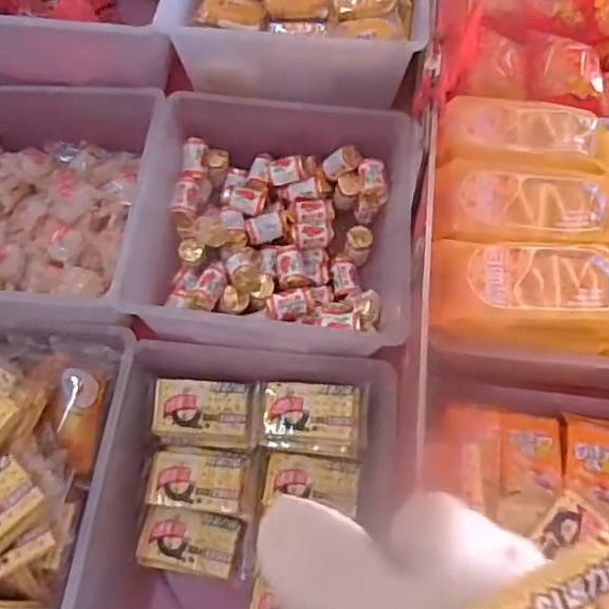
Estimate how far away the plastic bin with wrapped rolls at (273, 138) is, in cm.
72.2
